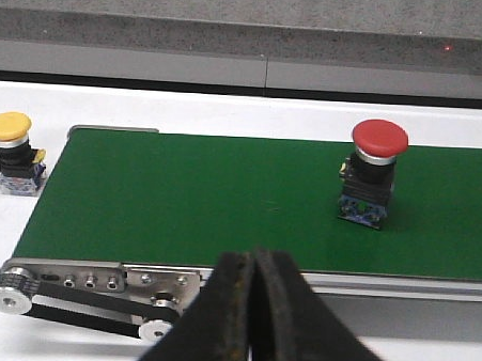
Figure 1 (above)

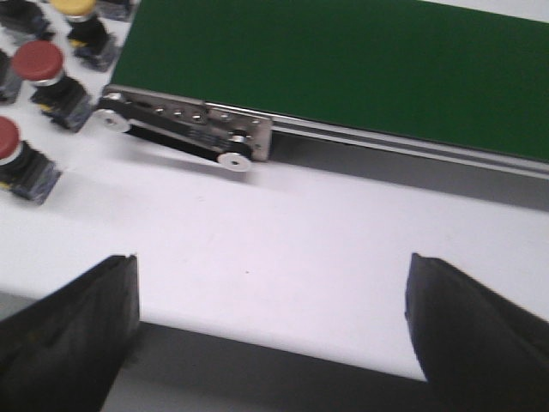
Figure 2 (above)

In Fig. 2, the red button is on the left.
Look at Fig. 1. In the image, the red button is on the right.
